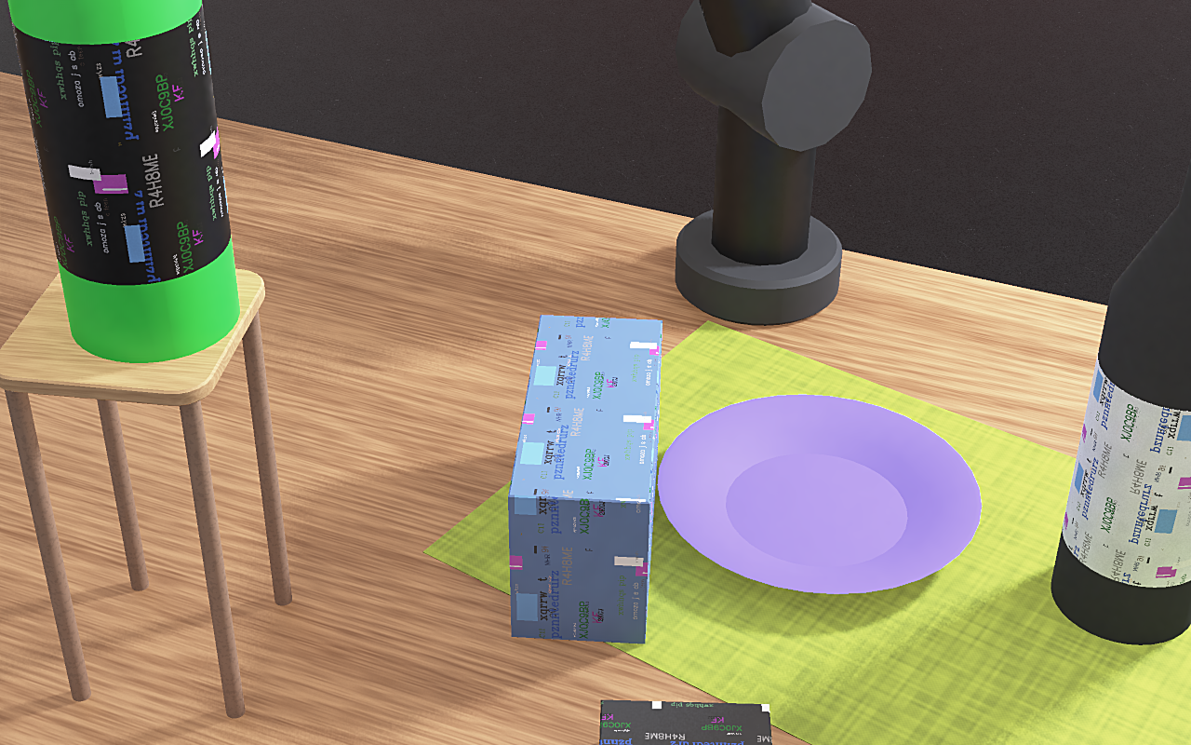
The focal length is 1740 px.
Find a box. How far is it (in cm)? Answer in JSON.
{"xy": [585, 481], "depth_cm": 87.0}
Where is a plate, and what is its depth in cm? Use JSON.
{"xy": [819, 494], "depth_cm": 101.0}
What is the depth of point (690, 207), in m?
2.91
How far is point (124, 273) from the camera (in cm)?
74.0
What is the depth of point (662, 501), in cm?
97.8
